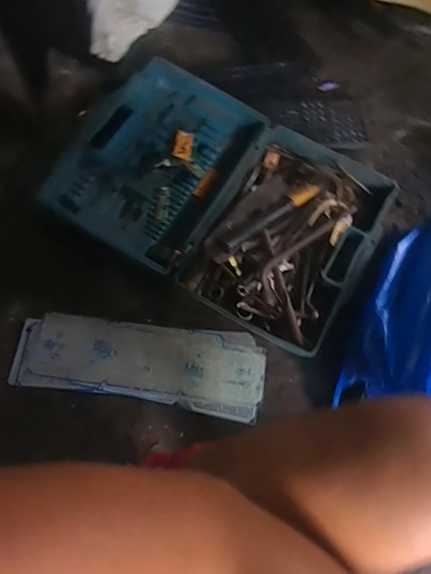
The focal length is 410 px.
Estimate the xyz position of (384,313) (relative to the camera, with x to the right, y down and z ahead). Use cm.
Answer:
(28.1, 4.5, 68.0)

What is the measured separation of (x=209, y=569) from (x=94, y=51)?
33.77 inches

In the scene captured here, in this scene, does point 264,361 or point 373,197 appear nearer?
point 264,361

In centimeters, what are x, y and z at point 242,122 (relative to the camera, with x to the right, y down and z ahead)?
(5.8, -35.4, 88.6)

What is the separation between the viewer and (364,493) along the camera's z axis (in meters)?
0.27

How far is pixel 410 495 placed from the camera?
0.27 m

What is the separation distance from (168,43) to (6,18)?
15.50 inches

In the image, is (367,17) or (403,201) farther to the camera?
(367,17)

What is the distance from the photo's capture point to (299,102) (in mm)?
979

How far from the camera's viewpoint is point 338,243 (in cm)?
78.4

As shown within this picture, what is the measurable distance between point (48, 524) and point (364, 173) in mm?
917

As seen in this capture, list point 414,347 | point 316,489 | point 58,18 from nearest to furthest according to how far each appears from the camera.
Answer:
point 316,489, point 414,347, point 58,18

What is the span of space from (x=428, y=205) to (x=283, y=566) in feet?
2.77

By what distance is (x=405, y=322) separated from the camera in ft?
2.19

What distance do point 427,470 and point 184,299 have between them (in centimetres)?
56.7

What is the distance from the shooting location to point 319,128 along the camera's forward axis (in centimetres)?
95.8

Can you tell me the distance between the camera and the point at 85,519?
180 millimetres

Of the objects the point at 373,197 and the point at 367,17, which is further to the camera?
the point at 367,17

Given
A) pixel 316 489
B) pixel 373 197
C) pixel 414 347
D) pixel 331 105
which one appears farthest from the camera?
pixel 331 105

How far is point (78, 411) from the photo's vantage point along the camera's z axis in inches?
28.55

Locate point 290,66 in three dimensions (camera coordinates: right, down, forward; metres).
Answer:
(0.187, -0.549, 1.023)

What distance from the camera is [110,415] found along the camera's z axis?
728 millimetres

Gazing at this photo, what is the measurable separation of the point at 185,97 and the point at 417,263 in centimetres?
59.4
